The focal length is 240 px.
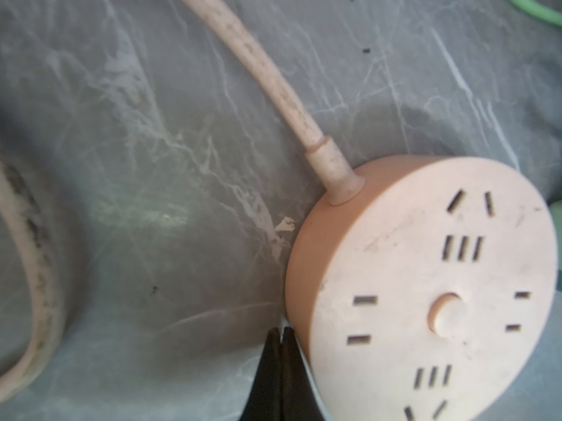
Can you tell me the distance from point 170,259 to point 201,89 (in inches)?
2.20

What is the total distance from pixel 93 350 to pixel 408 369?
0.11m

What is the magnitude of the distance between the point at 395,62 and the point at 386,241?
66 mm

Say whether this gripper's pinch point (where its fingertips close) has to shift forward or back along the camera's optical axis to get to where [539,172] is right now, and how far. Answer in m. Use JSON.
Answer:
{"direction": "forward", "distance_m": 0.020}

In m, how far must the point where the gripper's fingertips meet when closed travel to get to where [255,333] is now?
0.01

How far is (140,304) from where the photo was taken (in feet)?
0.28

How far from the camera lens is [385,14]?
0.09 meters

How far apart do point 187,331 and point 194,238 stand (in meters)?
0.04

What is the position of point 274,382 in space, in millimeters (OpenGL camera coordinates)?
(-2, -46, -68)

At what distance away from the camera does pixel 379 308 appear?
0.242 feet

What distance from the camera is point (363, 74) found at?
0.09 metres

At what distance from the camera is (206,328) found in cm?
9.4

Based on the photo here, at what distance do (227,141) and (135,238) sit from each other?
0.145 feet

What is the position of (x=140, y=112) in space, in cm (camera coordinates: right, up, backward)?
(-4.5, 2.9, -7.5)

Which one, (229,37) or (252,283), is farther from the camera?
(252,283)

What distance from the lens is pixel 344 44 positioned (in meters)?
0.08

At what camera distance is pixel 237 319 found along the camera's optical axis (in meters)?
0.10

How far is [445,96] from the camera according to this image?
0.10 m

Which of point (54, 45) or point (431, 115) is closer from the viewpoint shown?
point (54, 45)

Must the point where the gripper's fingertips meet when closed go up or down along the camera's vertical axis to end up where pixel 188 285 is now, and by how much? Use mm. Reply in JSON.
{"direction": "up", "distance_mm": 22}

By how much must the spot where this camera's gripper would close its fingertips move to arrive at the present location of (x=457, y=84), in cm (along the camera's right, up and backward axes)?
(7.3, 9.8, -0.1)

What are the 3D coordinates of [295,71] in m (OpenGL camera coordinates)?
(0.005, 0.046, -0.082)

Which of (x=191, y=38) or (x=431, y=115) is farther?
(x=431, y=115)

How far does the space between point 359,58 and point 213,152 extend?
0.205ft

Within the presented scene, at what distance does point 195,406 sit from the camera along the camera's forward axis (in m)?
0.10
